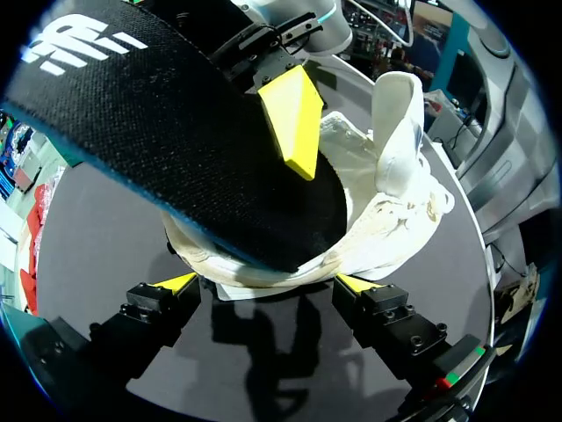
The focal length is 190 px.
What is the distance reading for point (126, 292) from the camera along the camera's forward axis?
15.3cm

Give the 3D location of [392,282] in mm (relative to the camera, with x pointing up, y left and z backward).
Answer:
(-82, -133, -164)

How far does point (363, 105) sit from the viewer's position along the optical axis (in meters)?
0.338

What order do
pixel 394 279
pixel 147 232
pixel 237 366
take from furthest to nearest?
pixel 147 232
pixel 394 279
pixel 237 366

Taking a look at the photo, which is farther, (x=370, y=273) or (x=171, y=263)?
(x=171, y=263)

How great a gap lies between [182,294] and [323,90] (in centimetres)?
45.6

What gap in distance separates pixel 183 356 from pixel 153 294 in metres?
0.128

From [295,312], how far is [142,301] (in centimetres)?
13.5

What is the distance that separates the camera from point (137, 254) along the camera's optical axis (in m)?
0.177

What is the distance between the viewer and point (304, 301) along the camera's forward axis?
0.161 meters

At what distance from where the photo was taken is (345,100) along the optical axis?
0.342m

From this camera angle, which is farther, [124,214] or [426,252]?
[124,214]

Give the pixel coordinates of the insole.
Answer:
(176, 132)

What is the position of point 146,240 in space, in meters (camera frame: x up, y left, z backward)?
(-0.038, 0.155, -0.187)

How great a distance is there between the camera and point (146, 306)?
0.063 meters

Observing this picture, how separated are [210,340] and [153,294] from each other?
0.112 meters

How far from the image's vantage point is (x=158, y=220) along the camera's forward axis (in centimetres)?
19.9

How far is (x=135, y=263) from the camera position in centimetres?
17.1
